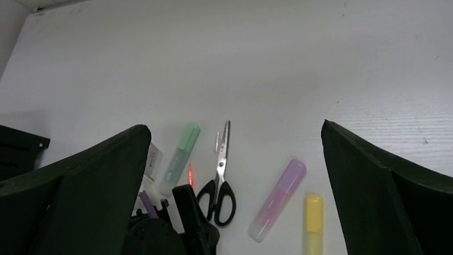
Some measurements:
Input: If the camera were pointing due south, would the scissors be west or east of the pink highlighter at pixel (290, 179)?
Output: East.
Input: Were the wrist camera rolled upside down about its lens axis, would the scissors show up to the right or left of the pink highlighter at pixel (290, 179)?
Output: Right.
